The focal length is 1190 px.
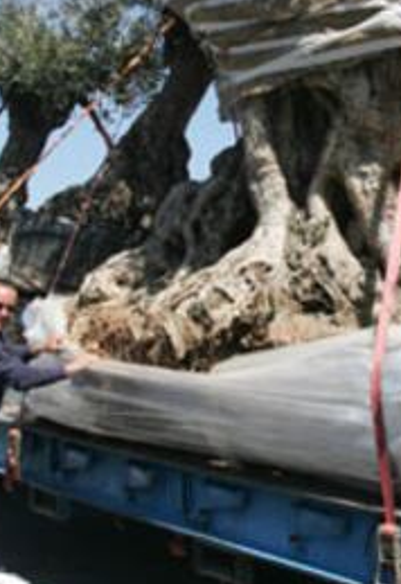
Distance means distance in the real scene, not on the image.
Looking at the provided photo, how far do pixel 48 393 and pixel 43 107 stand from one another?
18.0ft

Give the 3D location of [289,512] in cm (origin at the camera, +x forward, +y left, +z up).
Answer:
(483, -36, -88)

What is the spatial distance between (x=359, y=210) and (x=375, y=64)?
796 mm

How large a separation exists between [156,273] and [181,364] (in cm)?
156

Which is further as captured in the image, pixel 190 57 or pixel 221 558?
pixel 190 57

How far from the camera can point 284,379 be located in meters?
4.77

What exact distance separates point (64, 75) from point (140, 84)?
73 cm

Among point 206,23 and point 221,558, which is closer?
point 221,558

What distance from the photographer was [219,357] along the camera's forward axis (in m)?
5.79

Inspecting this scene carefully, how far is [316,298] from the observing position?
6.10m

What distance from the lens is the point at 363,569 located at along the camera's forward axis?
449cm

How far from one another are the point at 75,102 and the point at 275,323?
5733 mm

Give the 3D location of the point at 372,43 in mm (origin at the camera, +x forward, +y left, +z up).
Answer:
(5841, -860, 1239)

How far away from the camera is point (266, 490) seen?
16.0 ft

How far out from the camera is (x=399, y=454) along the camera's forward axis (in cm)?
430

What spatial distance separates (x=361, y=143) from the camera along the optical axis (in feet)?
21.0

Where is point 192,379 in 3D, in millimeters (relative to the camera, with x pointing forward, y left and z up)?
(5180, 32, -376)

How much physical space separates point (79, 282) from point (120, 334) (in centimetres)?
195

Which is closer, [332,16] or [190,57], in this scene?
[332,16]

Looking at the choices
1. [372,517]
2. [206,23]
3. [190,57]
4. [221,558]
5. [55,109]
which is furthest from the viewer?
[55,109]

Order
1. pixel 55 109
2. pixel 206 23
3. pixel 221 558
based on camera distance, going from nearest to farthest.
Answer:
1. pixel 221 558
2. pixel 206 23
3. pixel 55 109

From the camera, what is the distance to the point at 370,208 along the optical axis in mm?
6337

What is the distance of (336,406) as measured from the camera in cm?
452
